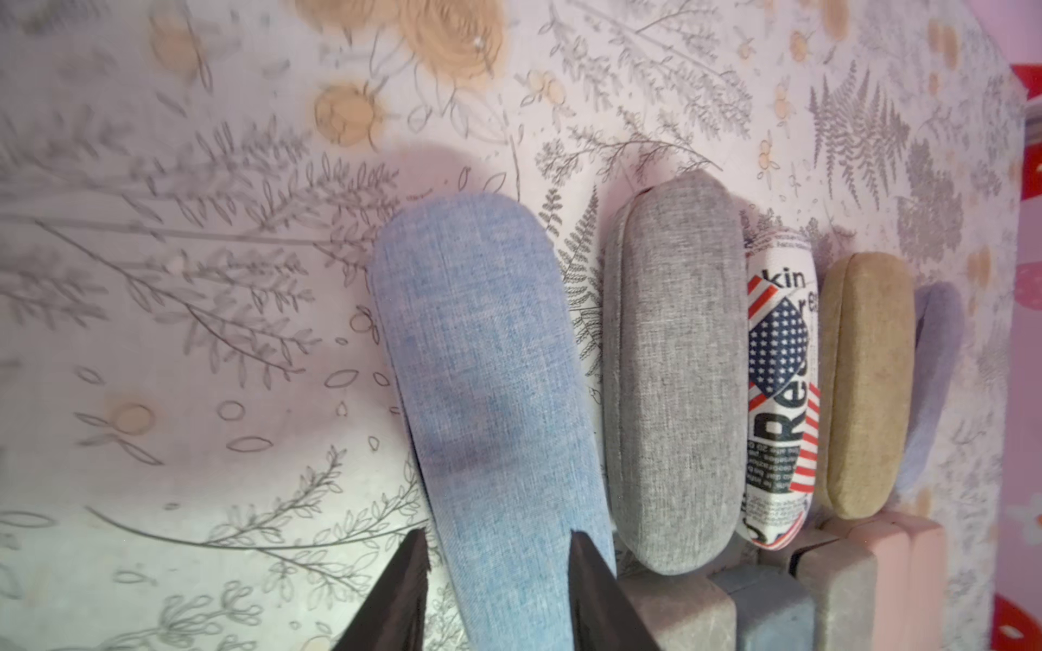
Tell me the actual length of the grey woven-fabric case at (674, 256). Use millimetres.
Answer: 158mm
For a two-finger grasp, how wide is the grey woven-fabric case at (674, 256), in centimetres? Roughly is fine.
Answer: 6cm
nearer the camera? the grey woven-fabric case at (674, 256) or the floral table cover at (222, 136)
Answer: the floral table cover
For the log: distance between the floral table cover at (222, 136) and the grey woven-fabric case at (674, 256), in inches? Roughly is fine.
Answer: 6in
